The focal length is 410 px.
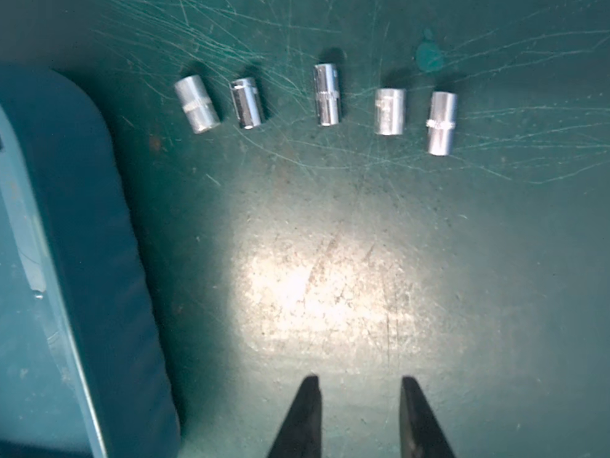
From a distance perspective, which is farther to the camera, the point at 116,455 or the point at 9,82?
the point at 116,455

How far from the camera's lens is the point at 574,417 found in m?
0.202

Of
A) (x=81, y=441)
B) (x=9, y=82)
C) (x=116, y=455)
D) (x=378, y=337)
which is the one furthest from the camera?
(x=81, y=441)

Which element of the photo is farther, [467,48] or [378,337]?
[378,337]

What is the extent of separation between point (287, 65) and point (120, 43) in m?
0.083

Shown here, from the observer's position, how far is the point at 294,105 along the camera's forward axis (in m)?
0.192

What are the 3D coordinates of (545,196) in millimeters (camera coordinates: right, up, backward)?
(109, 14, -177)

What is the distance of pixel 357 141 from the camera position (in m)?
0.190

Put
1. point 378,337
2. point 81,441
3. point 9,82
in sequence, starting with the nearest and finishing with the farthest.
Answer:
point 9,82, point 378,337, point 81,441

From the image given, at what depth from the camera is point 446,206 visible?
188mm

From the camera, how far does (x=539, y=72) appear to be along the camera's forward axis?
164 millimetres

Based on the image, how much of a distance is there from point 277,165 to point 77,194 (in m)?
0.084

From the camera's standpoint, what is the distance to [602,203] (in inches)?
6.77

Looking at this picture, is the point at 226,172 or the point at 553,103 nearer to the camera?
the point at 553,103

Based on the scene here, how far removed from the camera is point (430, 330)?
0.677ft

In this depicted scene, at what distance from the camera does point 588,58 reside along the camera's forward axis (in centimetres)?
15.8

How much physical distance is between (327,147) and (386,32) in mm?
55

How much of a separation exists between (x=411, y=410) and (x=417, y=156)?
121 millimetres

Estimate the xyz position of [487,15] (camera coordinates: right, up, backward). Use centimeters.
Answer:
(7.9, 8.5, -16.3)

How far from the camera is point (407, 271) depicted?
201 mm

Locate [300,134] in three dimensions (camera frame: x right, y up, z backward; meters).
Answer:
(-0.001, 0.042, -0.195)

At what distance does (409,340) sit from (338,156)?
3.67 inches
